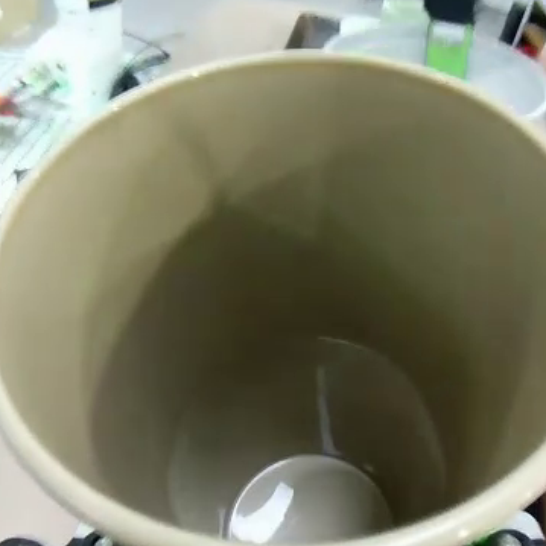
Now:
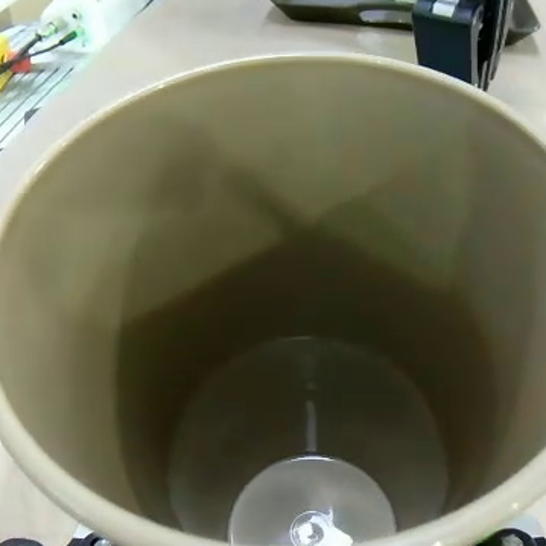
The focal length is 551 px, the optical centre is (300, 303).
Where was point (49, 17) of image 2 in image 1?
[32, 61]
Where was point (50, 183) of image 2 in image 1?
on the gripper
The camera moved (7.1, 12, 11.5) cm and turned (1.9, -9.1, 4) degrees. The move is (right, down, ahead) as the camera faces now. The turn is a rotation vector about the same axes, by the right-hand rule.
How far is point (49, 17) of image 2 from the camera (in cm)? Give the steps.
Same point in image 1: (32, 61)
Lens distortion: too large to triangulate
Depth ≈ 76.7 cm
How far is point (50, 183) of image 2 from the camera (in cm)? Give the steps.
Same point in image 1: it moves with the camera, so can't triangulate
Depth ≈ 9.1 cm
